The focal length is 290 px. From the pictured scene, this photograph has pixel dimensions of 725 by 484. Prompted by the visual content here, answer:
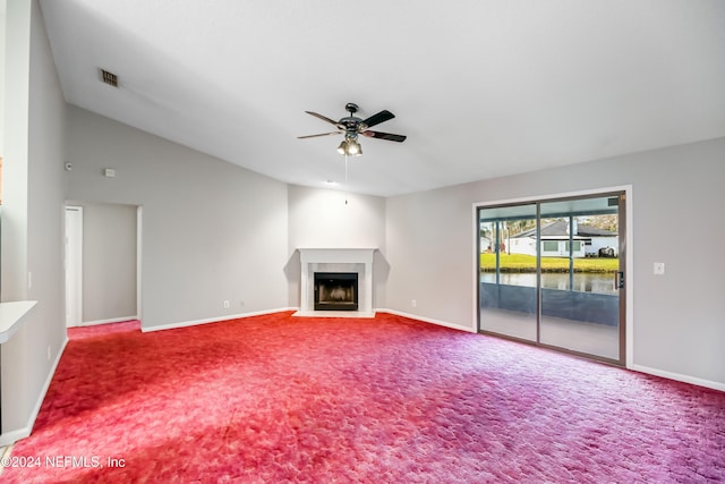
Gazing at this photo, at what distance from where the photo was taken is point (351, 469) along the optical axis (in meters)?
1.83

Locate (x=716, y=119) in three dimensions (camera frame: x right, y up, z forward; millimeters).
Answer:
(3177, 1098, 2627)

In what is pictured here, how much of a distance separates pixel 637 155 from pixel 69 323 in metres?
8.73

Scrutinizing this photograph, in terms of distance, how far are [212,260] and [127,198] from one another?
1.61 m

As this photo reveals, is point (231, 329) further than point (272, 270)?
No

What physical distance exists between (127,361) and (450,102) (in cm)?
470

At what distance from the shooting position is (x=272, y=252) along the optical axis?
6.18 metres

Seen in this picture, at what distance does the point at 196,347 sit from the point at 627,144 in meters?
5.82

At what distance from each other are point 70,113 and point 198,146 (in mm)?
1641

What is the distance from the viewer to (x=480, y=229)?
4.88 m

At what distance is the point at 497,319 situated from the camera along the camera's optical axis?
223 inches

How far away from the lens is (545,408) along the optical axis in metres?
2.56

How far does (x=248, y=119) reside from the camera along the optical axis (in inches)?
148

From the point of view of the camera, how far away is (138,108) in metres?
4.04

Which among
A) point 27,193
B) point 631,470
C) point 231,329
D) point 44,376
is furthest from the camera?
point 231,329

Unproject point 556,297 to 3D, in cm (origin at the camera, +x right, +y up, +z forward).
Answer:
(441, -126, 664)

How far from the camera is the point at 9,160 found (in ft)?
7.07

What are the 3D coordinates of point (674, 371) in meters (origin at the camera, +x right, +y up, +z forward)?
(3.29, -1.36, 3.09)

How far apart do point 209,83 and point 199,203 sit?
110 inches

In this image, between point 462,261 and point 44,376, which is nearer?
point 44,376

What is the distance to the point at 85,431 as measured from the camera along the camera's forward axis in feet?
7.29

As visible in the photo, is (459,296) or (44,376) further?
(459,296)

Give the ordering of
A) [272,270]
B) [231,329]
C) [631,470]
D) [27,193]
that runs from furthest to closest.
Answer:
1. [272,270]
2. [231,329]
3. [27,193]
4. [631,470]
